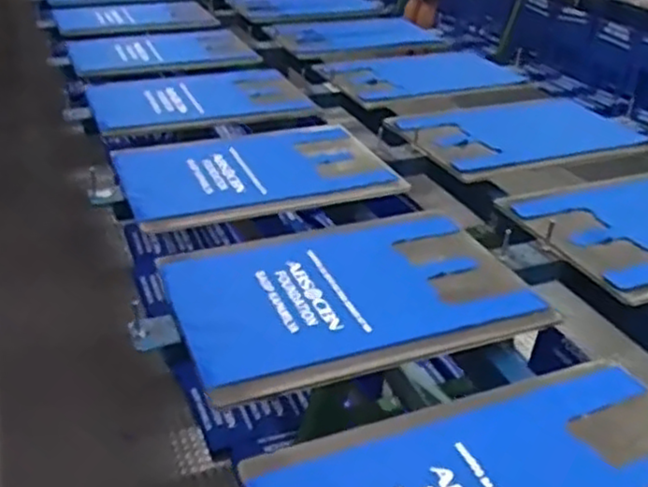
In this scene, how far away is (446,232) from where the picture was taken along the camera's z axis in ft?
4.735

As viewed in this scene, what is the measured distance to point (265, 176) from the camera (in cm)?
157.6

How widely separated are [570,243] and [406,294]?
377 millimetres

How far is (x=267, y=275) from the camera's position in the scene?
124.6cm

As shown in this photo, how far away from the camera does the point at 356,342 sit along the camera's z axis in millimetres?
1106

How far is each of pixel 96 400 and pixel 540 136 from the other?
1.439 metres

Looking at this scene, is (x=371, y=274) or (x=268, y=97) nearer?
(x=371, y=274)

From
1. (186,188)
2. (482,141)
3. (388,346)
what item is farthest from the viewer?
(482,141)

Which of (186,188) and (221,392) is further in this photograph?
(186,188)

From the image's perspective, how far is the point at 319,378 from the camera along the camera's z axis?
1033 millimetres

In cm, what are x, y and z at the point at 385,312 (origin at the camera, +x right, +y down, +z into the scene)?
(10.2, 11.4, 117.1)

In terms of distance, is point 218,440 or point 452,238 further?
point 218,440

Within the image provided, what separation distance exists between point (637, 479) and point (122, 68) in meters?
1.893

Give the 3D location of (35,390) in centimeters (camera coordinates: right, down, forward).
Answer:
(-82.6, 41.8, 197.9)

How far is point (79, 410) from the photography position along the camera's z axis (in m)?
1.992

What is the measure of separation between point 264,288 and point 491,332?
0.390 metres

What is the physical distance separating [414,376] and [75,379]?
98.2 cm

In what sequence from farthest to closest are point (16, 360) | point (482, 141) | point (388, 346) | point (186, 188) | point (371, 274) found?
1. point (16, 360)
2. point (482, 141)
3. point (186, 188)
4. point (371, 274)
5. point (388, 346)

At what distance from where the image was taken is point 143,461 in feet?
6.287

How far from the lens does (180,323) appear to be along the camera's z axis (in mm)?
1113

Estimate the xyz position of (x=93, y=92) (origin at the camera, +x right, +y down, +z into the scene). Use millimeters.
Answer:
(-686, -449, 2066)

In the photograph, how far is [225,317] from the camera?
114.2 centimetres

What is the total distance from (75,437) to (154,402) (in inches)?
9.25
